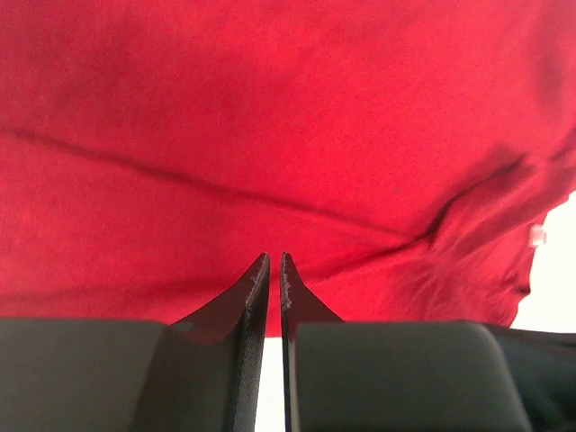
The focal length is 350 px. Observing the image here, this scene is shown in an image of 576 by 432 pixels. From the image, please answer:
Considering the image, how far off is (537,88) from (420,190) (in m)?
0.168

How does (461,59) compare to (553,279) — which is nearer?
(461,59)

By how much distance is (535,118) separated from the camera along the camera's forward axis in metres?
0.355

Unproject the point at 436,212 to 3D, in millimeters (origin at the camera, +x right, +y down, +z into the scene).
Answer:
(136, -6, 322)

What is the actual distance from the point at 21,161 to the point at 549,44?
423 mm

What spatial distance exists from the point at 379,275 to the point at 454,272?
105 millimetres

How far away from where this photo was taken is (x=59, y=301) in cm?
19.3

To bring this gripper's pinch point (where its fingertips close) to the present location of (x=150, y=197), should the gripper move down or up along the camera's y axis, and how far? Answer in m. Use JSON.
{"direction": "up", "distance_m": 0.029}

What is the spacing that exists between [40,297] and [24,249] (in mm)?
29

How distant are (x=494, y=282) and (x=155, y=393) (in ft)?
1.482

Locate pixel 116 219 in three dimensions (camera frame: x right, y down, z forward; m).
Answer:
(-0.093, 0.000, 0.191)

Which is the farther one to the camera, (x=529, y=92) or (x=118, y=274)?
(x=529, y=92)

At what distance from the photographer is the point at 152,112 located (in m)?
0.180

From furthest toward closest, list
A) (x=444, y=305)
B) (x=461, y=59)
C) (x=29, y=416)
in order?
(x=444, y=305)
(x=461, y=59)
(x=29, y=416)

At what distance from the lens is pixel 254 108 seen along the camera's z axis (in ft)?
0.672

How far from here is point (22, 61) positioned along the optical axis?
149 mm

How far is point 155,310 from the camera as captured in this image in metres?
0.222

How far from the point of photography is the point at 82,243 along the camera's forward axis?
188 mm

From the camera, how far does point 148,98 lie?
17.7 centimetres

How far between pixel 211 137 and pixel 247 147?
24mm

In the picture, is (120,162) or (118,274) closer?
(120,162)

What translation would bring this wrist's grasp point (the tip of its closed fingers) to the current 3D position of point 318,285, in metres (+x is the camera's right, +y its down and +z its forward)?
(0.030, 0.036, 0.131)

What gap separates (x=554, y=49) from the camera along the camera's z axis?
1.085 feet

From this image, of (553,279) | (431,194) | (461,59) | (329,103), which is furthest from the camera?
(553,279)

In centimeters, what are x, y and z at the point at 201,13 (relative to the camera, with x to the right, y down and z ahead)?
(-4.3, -10.3, 17.5)

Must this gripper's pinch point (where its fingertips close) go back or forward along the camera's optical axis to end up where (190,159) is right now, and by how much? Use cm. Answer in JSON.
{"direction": "forward", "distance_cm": 4.9}

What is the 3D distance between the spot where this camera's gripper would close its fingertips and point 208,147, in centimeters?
8.6
